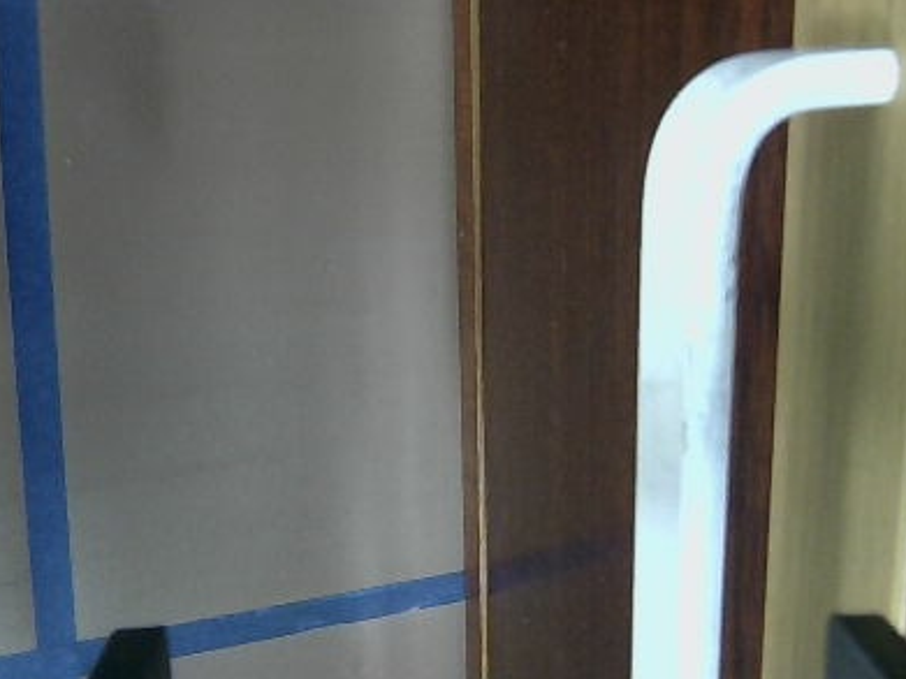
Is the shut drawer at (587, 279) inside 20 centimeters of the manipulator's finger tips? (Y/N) Y.
